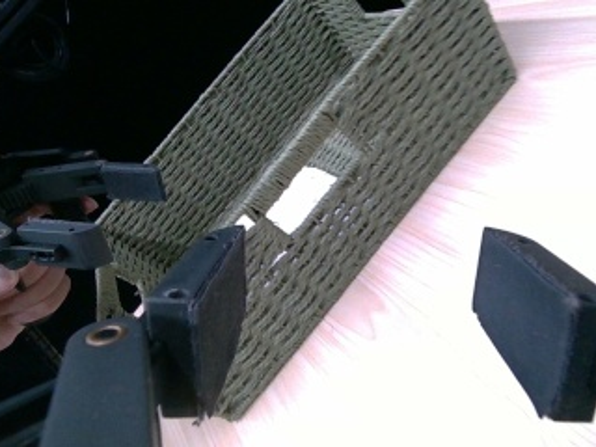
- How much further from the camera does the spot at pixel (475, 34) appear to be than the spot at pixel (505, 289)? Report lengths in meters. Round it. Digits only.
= 0.22
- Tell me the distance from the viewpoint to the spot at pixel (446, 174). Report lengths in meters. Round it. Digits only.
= 0.33
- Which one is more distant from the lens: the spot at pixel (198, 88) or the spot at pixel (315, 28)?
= spot at pixel (198, 88)
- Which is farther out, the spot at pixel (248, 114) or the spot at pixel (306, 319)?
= spot at pixel (248, 114)
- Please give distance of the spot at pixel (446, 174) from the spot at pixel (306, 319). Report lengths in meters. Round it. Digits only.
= 0.17
